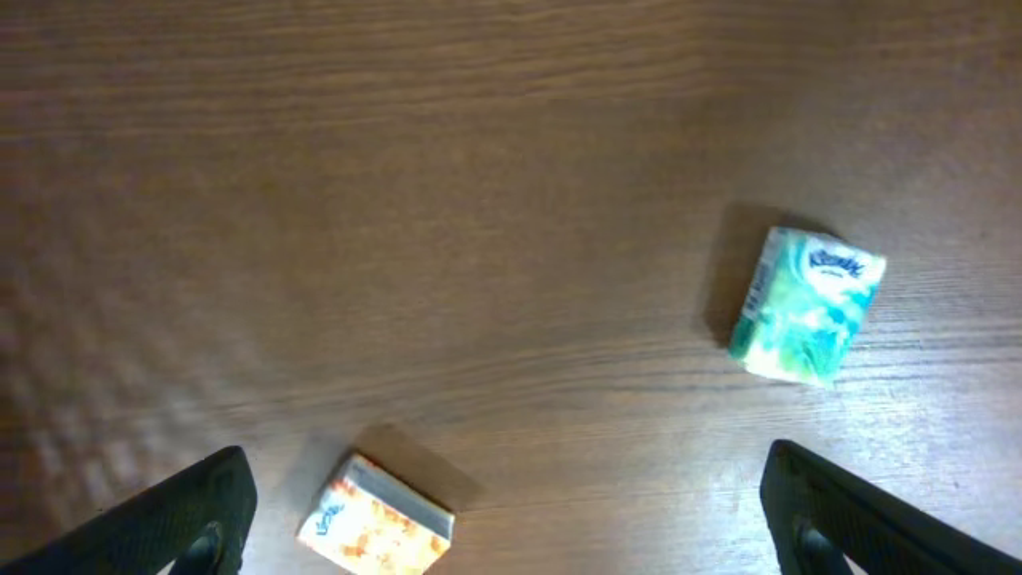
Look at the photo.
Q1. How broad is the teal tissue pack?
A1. ~56 mm.

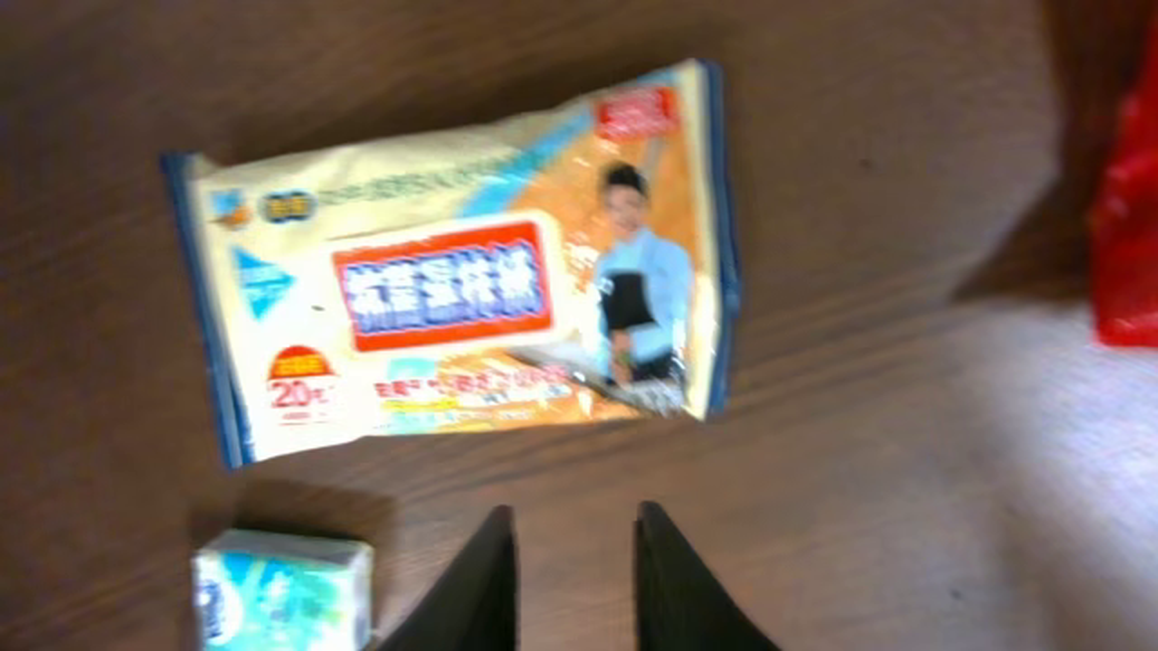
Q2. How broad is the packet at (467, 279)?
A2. ~120 mm.

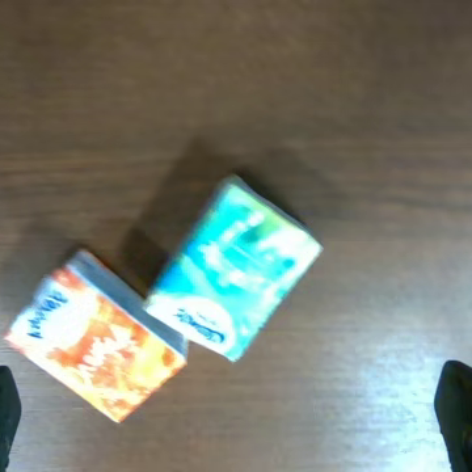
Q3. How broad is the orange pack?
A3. ~74 mm.

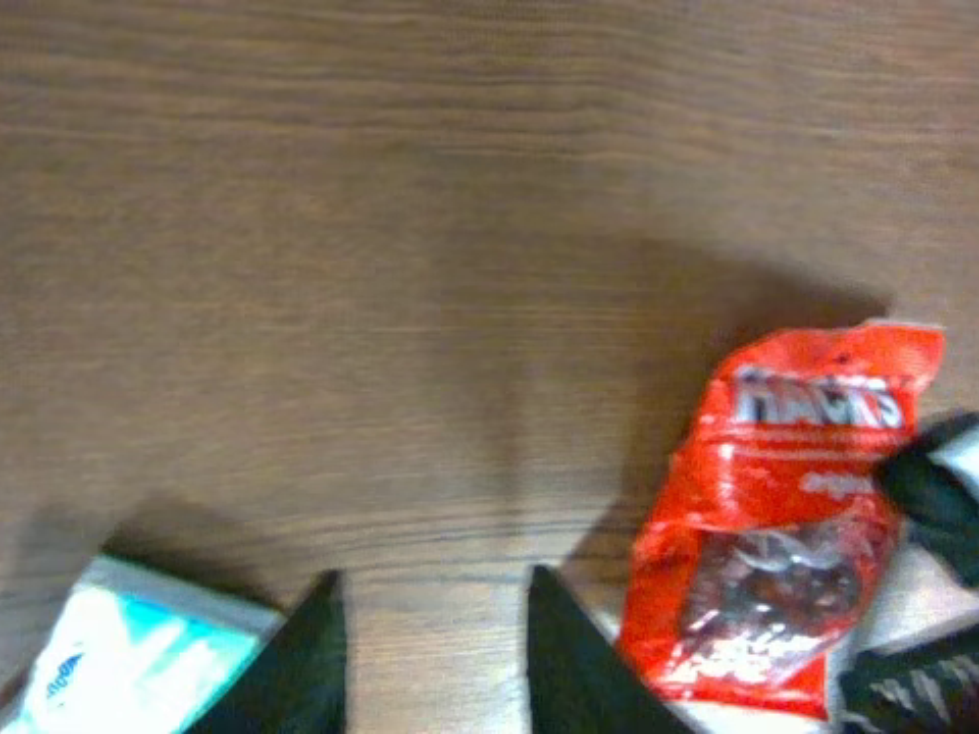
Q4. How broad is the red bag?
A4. ~89 mm.

